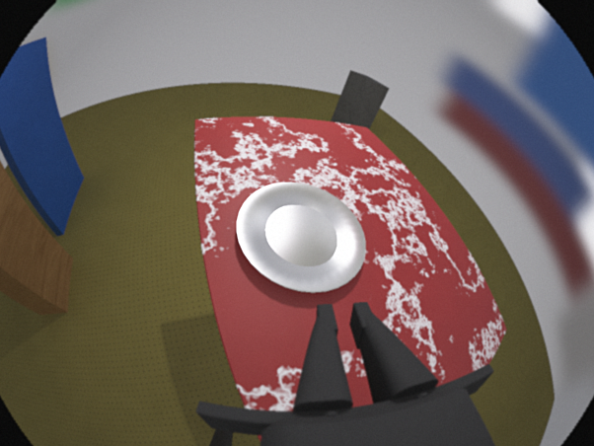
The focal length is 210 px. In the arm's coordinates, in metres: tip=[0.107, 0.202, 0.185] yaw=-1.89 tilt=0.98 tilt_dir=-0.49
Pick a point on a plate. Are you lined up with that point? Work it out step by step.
Plate: at (301, 237)
Going straight down, the gripper lands at: (288, 342)
Offset right in the image ~ 0.019 m
Offset up in the image ~ 0.168 m
Image right, in the arm's axes = (cos(yaw), sin(yaw)) = (cos(-1.89), sin(-1.89)) = (-0.314, -0.949)
Image up, in the arm's axes = (-sin(yaw), cos(yaw)) = (0.949, -0.314)
Move = offset right * image right + offset up * image up = 0.019 * (-0.314, -0.949) + 0.168 * (0.949, -0.314) = (0.153, -0.071) m
New position = tip + move = (0.107, 0.202) + (0.153, -0.071) = (0.260, 0.131) m
Distance to move = sqrt(0.153**2 + (-0.071)**2) = 0.169 m
Lined up (within 0.02 m)? 0.169 >= 0.02, so no
